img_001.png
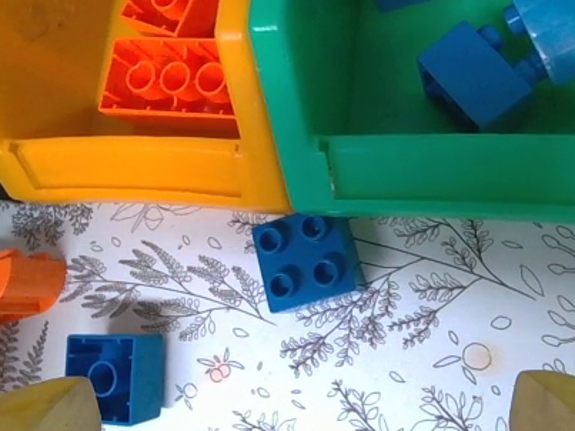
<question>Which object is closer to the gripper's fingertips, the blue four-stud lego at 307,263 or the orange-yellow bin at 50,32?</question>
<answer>The blue four-stud lego</answer>
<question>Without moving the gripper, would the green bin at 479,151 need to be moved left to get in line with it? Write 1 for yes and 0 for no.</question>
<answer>1</answer>
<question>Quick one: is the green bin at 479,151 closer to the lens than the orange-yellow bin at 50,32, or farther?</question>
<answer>Closer</answer>
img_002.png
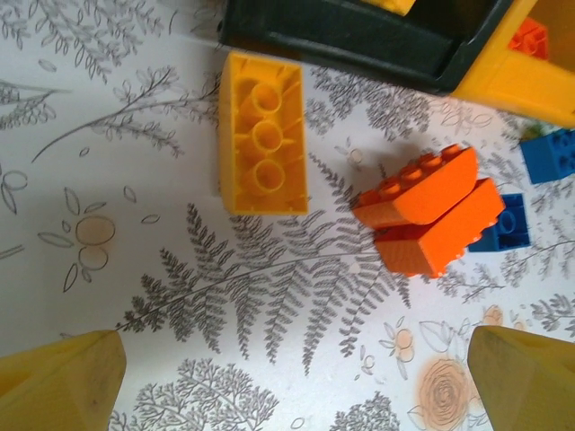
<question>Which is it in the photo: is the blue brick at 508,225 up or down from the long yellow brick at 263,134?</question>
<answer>Down</answer>
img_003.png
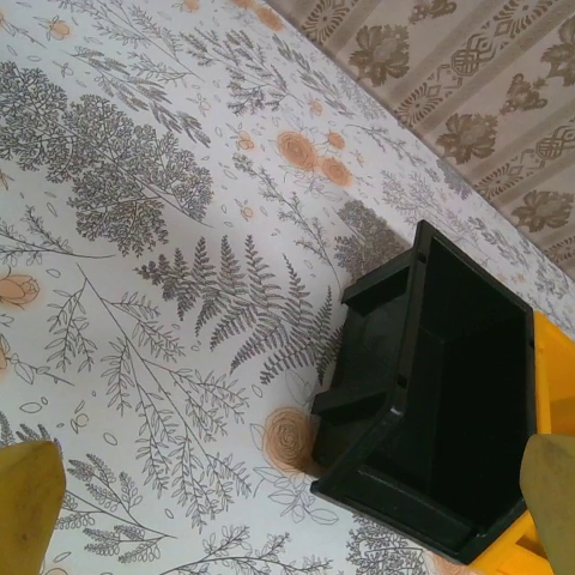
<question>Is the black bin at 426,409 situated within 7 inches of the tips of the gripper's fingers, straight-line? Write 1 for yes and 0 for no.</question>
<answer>0</answer>
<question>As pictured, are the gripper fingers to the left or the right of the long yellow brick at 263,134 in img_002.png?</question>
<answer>Right</answer>
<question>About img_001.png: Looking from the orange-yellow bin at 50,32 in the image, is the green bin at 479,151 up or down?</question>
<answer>Down</answer>
